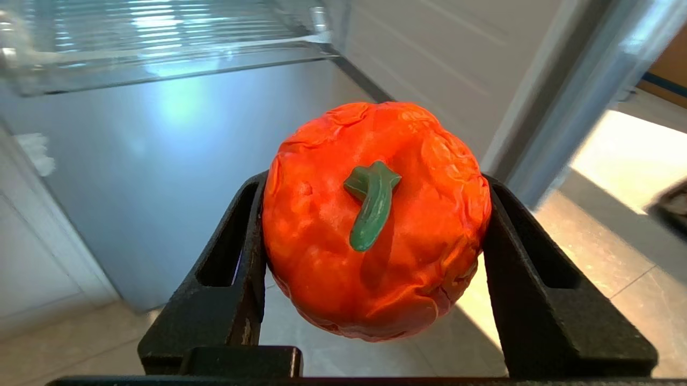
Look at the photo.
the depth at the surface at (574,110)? around 33.4 cm
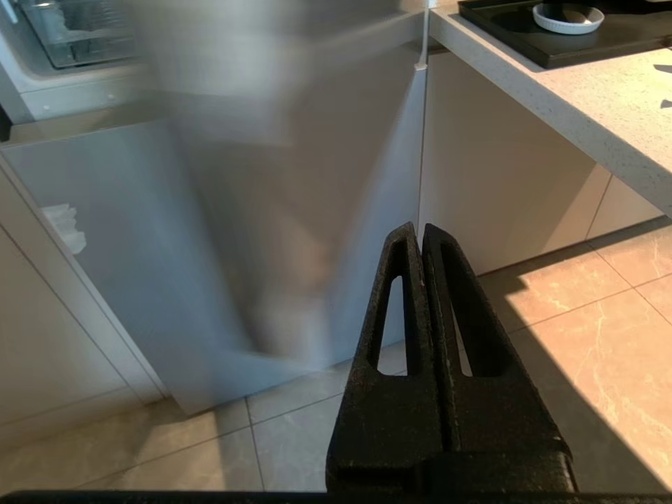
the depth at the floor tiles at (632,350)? around 119.9 cm
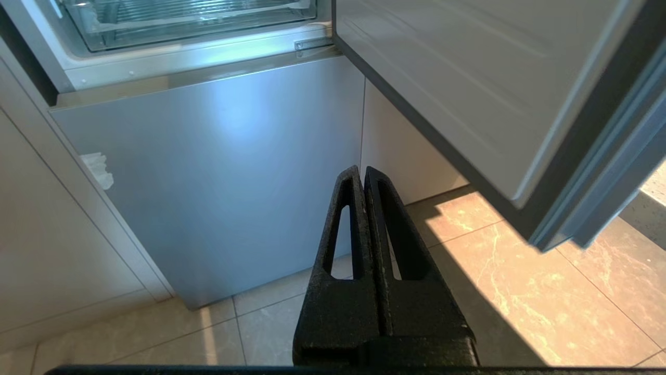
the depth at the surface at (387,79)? around 56.0 cm
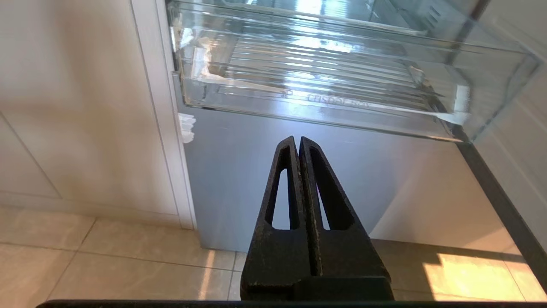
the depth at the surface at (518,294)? around 115.1 cm
